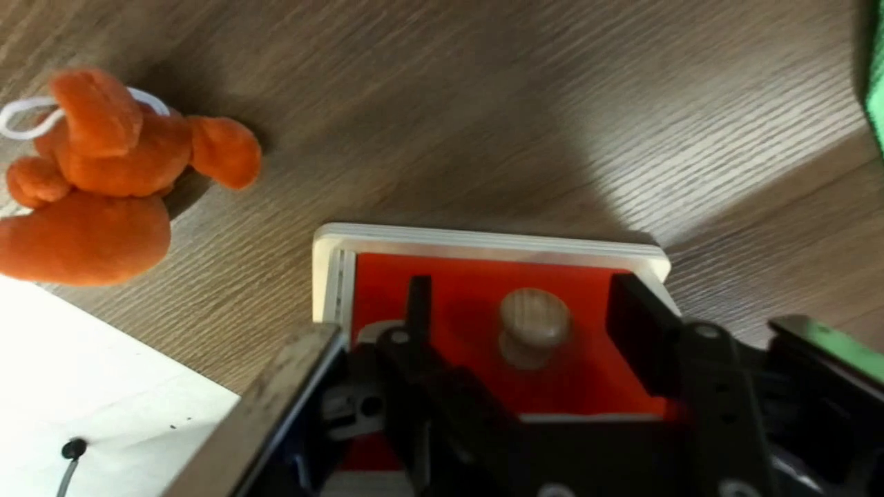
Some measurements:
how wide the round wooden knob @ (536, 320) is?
About 2.2 centimetres.

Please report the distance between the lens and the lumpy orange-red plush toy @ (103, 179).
About 14.4 centimetres.

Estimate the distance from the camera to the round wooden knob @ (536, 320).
About 15.7 centimetres.

